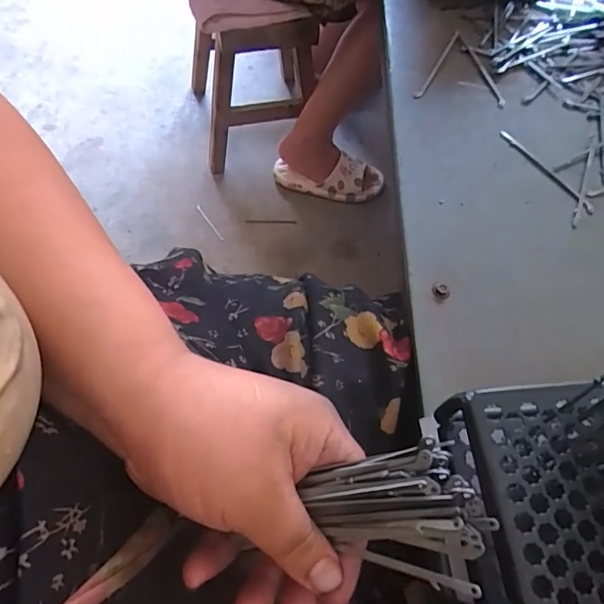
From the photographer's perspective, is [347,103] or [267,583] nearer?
[267,583]

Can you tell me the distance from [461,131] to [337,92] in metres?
0.565

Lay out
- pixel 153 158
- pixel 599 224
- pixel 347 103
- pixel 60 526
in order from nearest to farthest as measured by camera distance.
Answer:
pixel 60 526 → pixel 599 224 → pixel 347 103 → pixel 153 158

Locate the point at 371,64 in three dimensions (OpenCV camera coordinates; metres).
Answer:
(0.129, -0.437, 0.885)

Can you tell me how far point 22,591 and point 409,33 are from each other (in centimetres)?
57.6

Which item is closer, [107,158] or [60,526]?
[60,526]

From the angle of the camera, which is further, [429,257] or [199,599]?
[429,257]

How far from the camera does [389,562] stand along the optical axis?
19.3 cm

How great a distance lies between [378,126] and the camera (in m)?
1.114

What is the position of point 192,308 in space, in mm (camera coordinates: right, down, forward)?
(-79, 5, 347)

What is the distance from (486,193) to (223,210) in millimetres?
695

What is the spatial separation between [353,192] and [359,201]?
23mm

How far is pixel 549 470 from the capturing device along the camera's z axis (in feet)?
0.709

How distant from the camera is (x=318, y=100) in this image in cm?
97.5

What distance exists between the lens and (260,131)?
1.019 meters

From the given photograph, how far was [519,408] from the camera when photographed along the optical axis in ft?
0.748

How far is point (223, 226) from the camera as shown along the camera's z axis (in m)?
1.017

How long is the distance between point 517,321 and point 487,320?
0.022 meters

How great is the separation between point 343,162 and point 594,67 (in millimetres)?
571

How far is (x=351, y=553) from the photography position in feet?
0.671

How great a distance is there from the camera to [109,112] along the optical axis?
1.136m

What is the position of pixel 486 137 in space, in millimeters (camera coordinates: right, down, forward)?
(176, -157, 459)

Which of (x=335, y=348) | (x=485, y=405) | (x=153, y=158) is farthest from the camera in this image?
(x=153, y=158)
